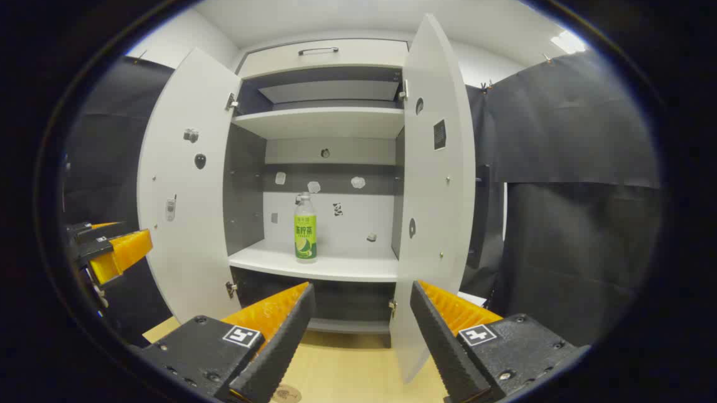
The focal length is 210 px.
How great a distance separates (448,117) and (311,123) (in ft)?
1.47

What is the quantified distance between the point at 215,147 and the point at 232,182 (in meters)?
0.14

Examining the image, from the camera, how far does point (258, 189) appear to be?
2.159ft

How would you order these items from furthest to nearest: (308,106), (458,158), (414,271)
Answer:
(308,106) → (414,271) → (458,158)

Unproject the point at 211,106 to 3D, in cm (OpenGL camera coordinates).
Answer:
(-36.0, 27.0, -34.2)

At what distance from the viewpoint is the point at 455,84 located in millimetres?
173

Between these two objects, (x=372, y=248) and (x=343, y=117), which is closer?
(x=343, y=117)

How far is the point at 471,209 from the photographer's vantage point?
18.0 centimetres

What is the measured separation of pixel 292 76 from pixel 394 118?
0.34 metres

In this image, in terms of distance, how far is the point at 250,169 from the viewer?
0.60 m

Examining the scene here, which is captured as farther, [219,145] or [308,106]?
[308,106]

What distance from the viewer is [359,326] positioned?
1.619 ft

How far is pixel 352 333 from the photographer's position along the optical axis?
0.47m

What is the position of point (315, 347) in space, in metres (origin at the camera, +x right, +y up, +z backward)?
(-0.143, -0.545, -0.487)

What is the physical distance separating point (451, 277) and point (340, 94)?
0.72 metres

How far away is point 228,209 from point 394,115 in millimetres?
534

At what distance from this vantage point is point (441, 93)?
0.21 meters

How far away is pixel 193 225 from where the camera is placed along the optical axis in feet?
1.09

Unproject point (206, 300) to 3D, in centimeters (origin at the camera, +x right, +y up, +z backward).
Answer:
(-37.3, -27.1, -32.4)

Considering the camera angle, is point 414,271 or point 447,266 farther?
point 414,271

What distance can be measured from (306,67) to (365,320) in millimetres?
856

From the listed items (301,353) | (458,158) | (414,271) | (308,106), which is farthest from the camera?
(308,106)

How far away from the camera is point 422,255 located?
292mm
